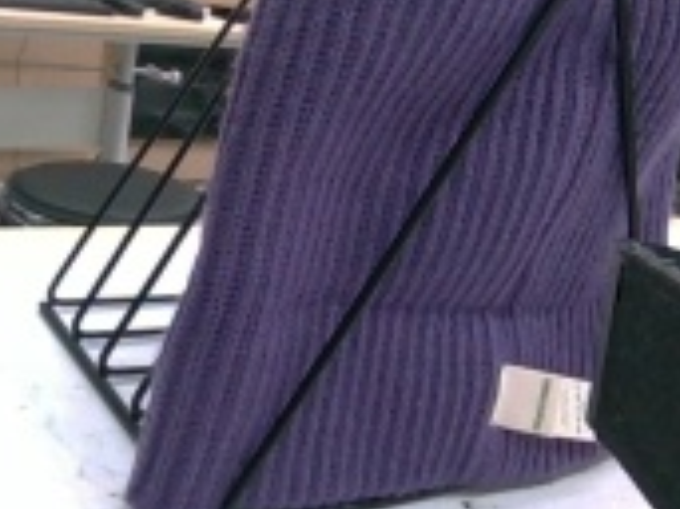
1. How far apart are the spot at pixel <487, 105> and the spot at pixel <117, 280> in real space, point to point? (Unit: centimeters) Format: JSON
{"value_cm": 21.9}
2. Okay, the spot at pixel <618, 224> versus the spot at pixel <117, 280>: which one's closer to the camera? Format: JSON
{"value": "spot at pixel <618, 224>"}
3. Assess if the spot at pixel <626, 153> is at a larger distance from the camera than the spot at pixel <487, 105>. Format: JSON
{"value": true}
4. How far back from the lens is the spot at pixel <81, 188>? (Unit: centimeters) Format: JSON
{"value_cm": 127.0}
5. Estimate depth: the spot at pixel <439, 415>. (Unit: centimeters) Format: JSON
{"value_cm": 27.7}
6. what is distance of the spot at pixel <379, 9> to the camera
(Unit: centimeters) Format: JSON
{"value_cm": 21.3}
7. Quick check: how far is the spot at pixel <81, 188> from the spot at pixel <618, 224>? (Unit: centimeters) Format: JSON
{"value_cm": 108.2}
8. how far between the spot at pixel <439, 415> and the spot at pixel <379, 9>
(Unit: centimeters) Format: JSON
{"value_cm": 12.8}
